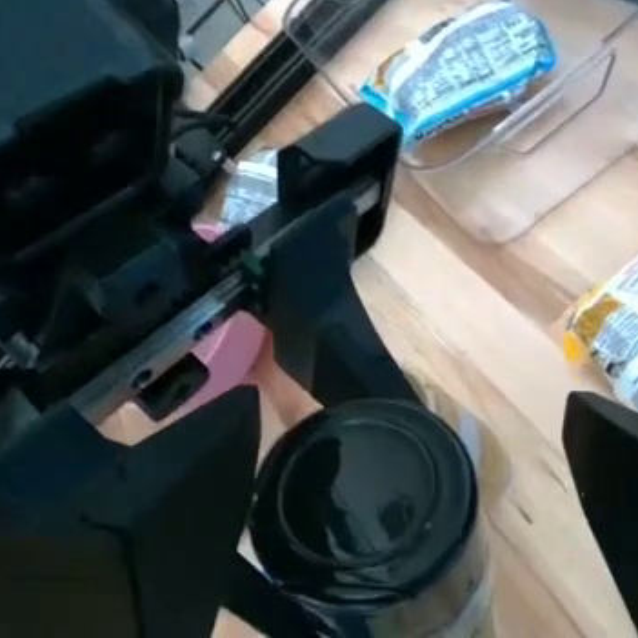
The vertical component of the black-lidded jar's offset from the gripper axis, in the wrist image, is 0.6 inches down.
In camera coordinates, the black-lidded jar has a depth of 4.1 inches.
The left/right displacement of the black-lidded jar relative to the tool tip is 0.4 inches to the left.
